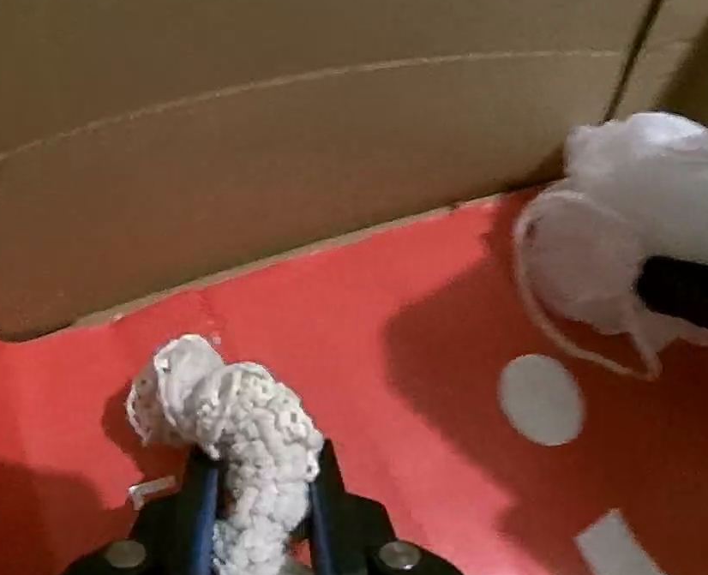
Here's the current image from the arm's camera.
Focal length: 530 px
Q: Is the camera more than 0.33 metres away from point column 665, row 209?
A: Nope
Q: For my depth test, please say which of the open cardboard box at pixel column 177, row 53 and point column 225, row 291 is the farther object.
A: point column 225, row 291
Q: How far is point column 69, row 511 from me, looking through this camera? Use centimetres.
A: 10.9
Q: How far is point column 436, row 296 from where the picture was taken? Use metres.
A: 0.166
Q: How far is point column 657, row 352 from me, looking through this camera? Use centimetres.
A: 16.7
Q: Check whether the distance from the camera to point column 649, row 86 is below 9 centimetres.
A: Nope
